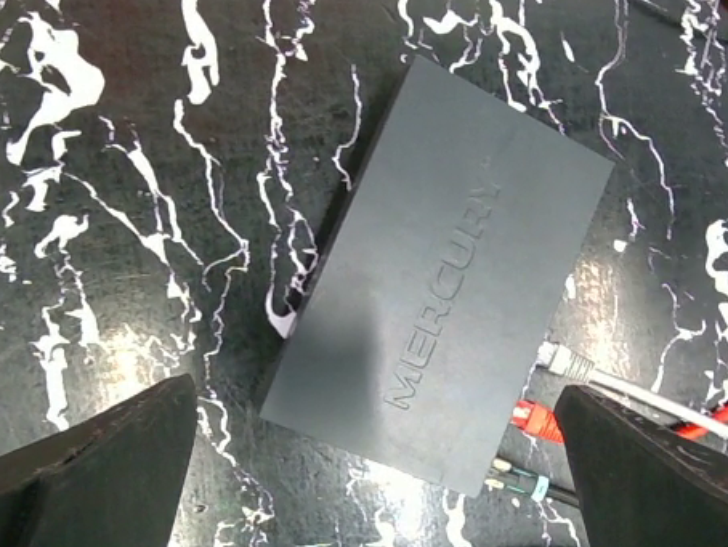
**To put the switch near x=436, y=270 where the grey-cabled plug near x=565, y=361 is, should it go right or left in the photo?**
right

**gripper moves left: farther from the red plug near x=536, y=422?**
yes

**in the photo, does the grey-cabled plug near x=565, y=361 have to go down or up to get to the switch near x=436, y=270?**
up

